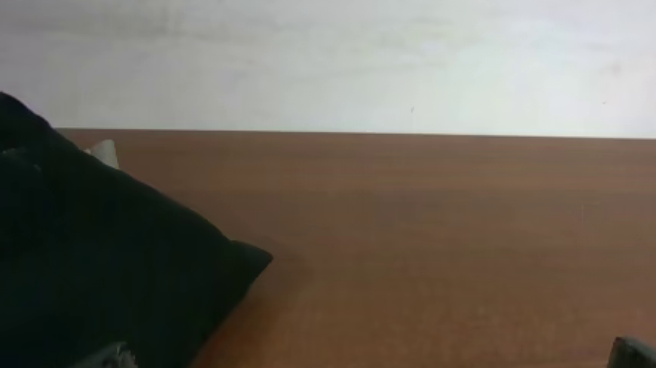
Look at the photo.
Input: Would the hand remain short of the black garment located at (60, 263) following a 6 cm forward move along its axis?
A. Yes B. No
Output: A
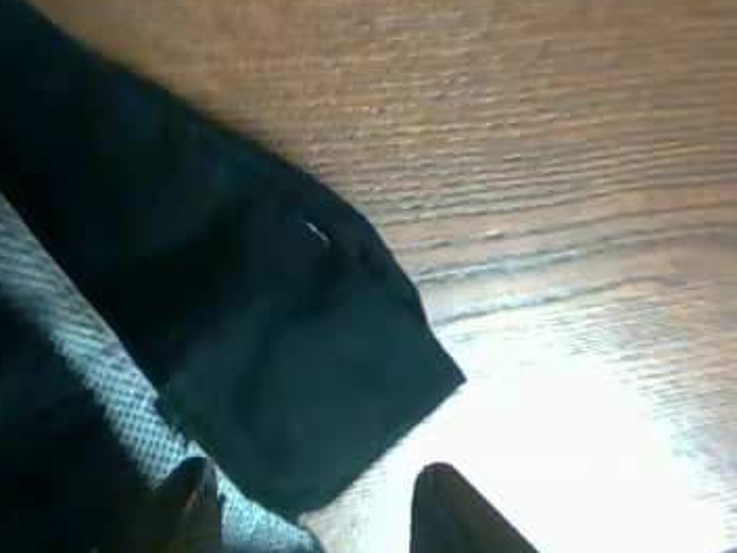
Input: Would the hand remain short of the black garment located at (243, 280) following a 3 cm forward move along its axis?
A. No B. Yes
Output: B
